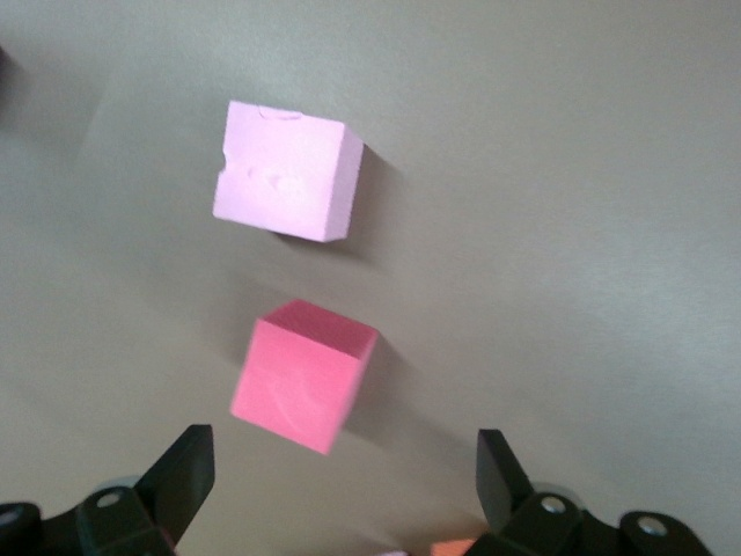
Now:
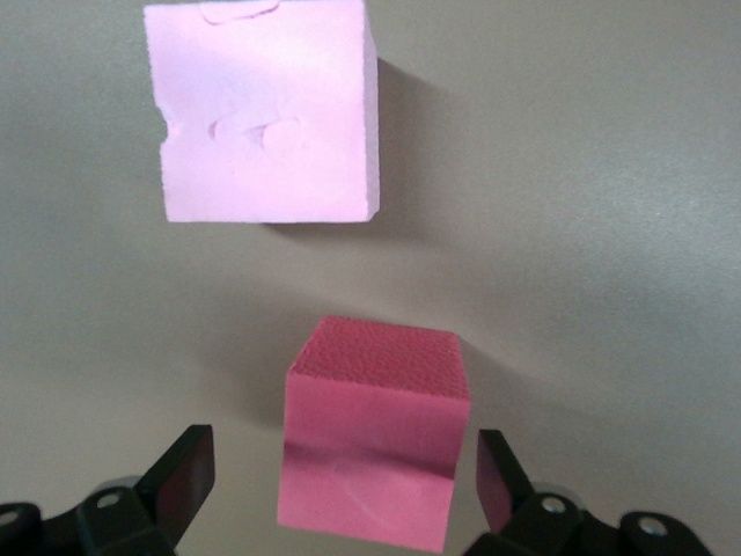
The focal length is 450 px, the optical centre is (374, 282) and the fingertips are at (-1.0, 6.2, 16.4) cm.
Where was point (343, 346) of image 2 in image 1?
[298, 315]
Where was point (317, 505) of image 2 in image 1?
[257, 406]
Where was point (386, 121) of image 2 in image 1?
[362, 185]
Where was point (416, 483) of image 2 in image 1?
[319, 406]
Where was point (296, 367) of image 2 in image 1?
[264, 317]
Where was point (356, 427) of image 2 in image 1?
[290, 362]
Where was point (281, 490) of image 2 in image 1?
[236, 393]
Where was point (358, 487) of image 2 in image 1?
[284, 401]
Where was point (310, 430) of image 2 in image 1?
[263, 358]
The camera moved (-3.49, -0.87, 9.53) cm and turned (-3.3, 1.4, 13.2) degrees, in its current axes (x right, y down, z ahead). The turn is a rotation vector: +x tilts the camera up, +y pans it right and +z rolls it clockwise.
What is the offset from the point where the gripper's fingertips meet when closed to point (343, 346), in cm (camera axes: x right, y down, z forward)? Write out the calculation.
Match in image 1: (298, 315)
Lens distortion: small
With the camera's turn undone = (298, 315) rotated by (3.3, -1.4, -13.2) degrees = (294, 307)
Parallax in x = 294 - 343 = -49 px
Pixels from centre = 294 - 374 = -80 px
Depth = (focal length * move right - pixels from centre * move ahead) / parallax = (450 * (-3.49) - (-80) * 9.53) / (-49) = (-1570.5 - (-762.4)) / (-49) = -808.1 / (-49) = 16.5 cm
Right of the camera = (x - centre x) * depth / focal length = (343 - 374) * 16.5 / 450 = -1.1 cm
Down from the camera = (y - centre y) * depth / focal length = (346 - 282) * 16.5 / 450 = 2.3 cm
Offset = (right, down, depth) - fingertips = (-1.1, 2.3, 16.5) - (-1.0, 6.2, 16.4) = (-0.1, -3.9, 0.1) cm
Is that point where the fingertips would close? no
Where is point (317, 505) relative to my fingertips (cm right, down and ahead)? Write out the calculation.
Match in image 1: (257, 406)
Lens distortion: small
With the camera's turn undone = (257, 406) rotated by (3.3, -1.4, -13.2) degrees = (275, 404)
Parallax in y = 404 - 505 = -101 px
Pixels from centre = 404 - 282 = 122 px
Depth = (focal length * move down - pixels from centre * move ahead) / parallax = (450 * (-0.87) - 122 * 9.53) / (-101) = (-391.5 - 1162.66) / (-101) = -1554.16 / (-101) = 15.4 cm
Right of the camera = (x - centre x) * depth / focal length = (317 - 374) * 15.4 / 450 = -2.0 cm
Down from the camera = (y - centre y) * depth / focal length = (505 - 282) * 15.4 / 450 = 7.6 cm
Offset = (right, down, depth) - fingertips = (-2.0, 7.6, 15.4) - (-1.0, 6.2, 16.4) = (-1.0, 1.4, -1.0) cm
Is that point where the fingertips would close? maybe
